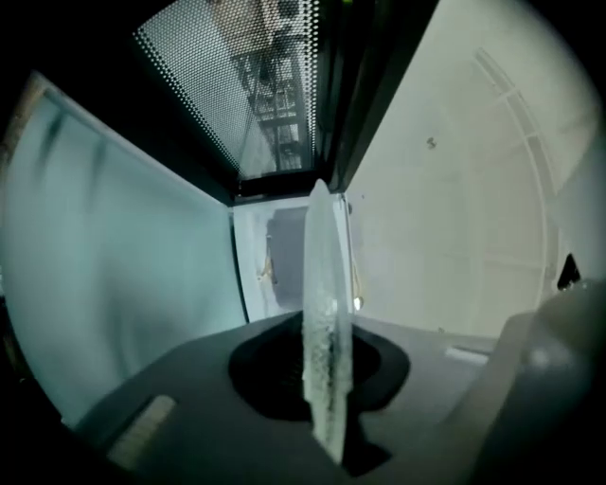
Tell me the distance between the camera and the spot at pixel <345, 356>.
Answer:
about 0.069m
